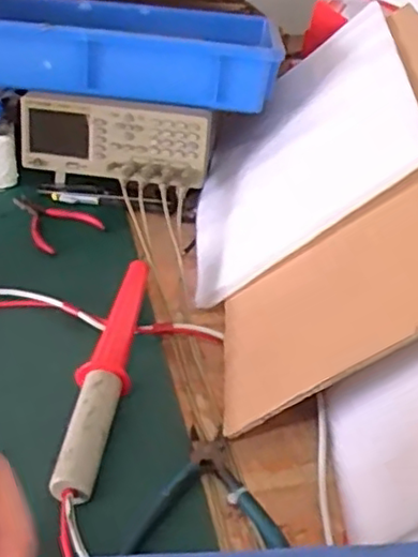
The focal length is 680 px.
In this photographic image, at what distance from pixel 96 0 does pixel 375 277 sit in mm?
637

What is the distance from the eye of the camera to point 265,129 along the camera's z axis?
0.794 metres

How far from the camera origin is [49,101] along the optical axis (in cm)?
72.5

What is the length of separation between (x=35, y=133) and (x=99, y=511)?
42.8 cm

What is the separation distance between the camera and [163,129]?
2.351 ft

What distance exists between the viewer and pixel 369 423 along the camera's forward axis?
0.510 m

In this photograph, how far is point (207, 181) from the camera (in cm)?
79.4

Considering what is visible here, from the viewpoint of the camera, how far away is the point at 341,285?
1.797ft

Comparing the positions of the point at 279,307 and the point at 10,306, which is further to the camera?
the point at 10,306

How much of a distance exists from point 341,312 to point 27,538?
0.338 meters

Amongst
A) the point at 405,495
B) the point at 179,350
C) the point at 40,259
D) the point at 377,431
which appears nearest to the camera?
the point at 405,495

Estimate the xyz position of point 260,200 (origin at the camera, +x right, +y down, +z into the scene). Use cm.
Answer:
(5.4, -8.1, 69.5)

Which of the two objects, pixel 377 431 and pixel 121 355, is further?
pixel 121 355

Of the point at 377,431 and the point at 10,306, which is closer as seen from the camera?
the point at 377,431

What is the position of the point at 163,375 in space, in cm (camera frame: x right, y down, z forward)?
(-3.9, 8.1, 59.0)

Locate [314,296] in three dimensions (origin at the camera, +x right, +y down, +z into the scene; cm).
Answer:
(8.7, 1.4, 56.4)

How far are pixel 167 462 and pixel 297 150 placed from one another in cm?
35.4

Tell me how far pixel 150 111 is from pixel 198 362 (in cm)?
28.1

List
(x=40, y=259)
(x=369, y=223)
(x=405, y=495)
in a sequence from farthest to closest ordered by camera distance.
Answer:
(x=40, y=259), (x=369, y=223), (x=405, y=495)

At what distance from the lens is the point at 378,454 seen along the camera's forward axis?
0.484 metres

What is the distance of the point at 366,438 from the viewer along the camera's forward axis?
1.649 feet

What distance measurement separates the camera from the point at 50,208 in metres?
0.780

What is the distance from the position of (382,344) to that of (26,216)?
1.468 ft
